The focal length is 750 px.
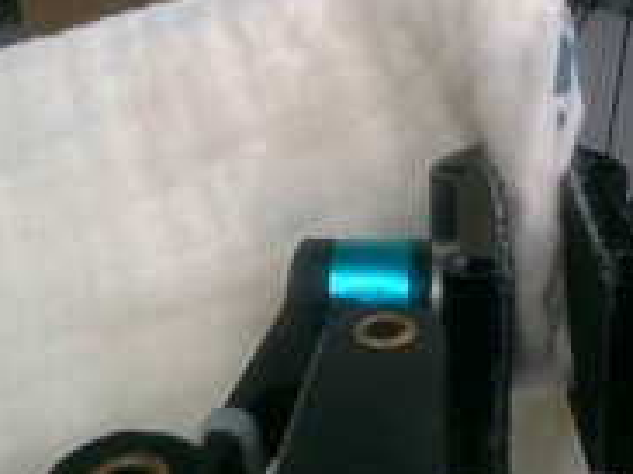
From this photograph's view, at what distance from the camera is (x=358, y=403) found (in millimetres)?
62

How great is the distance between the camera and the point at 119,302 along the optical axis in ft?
0.567

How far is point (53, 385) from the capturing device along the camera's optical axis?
17.2cm

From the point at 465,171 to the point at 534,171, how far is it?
1.1 cm

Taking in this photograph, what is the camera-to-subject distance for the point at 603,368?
7.9 cm

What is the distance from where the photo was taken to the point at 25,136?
18.2cm

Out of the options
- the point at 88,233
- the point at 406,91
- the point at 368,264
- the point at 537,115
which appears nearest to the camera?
the point at 368,264

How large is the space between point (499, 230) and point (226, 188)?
0.299 feet

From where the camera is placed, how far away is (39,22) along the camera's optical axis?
64.49 inches

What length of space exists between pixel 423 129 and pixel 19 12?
1819 millimetres

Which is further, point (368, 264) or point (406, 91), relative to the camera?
point (406, 91)

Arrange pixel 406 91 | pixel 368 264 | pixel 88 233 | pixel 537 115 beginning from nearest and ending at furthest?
pixel 368 264 < pixel 537 115 < pixel 406 91 < pixel 88 233

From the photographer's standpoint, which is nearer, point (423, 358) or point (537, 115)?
point (423, 358)

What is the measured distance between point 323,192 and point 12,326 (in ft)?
0.238

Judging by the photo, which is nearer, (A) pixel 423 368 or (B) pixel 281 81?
(A) pixel 423 368

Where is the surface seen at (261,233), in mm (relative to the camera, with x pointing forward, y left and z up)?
(169, 11, 1)

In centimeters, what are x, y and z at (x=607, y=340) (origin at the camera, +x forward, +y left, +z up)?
(7.7, -3.1, -1.1)

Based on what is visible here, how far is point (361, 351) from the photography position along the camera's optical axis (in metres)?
0.068

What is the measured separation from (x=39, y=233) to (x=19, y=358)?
2.7cm

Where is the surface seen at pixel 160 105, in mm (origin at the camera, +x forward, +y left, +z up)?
(177, 34, 30)

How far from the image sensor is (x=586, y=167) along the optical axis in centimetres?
10.3

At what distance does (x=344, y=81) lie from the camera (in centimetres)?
16.3
